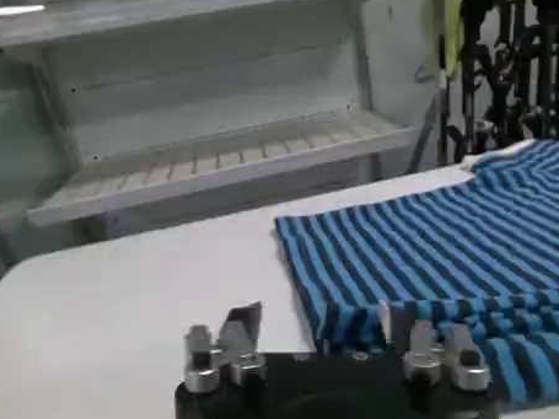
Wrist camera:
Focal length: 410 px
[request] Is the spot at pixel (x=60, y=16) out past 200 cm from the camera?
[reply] No
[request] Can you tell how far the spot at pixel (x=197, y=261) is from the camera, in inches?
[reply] About 16.5 in
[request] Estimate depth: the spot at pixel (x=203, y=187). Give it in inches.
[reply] About 36.8 in
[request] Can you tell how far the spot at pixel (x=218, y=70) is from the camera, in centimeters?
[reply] About 120.6 cm
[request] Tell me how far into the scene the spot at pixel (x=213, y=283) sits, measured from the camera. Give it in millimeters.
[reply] About 371 mm
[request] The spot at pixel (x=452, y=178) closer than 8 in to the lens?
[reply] No
